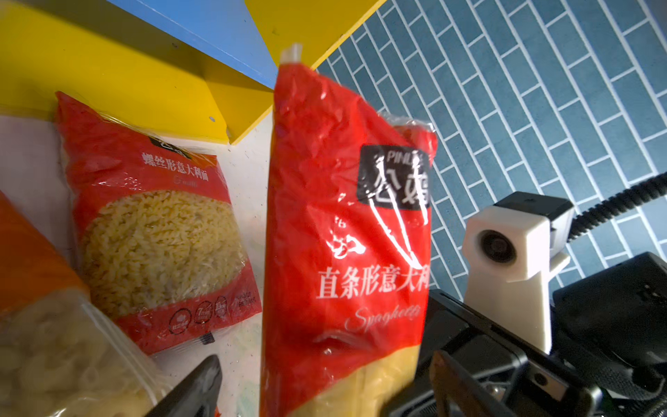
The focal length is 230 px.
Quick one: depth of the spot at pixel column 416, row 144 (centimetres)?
Somewhere near 8.6 centimetres.
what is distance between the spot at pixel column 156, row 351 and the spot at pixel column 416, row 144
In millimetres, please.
245 millimetres
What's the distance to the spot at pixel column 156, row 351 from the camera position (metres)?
0.199 metres from the camera.
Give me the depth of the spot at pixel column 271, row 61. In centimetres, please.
It's roughly 35.3 centimetres from the lens.
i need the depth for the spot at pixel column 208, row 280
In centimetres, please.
Its depth is about 24.9 centimetres.
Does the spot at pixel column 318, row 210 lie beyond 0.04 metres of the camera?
yes
